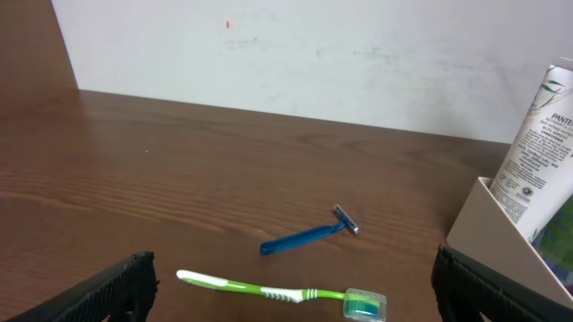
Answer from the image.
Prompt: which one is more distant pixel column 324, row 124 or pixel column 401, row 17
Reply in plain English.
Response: It's pixel column 324, row 124.

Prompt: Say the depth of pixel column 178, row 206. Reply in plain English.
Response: Its depth is about 35.7 cm.

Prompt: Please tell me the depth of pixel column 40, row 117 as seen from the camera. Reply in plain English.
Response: I'd say 52.9 cm.

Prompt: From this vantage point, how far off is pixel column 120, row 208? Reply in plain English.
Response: Around 34.4 cm.

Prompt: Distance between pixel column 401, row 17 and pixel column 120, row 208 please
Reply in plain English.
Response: Straight line: 52.5 cm.

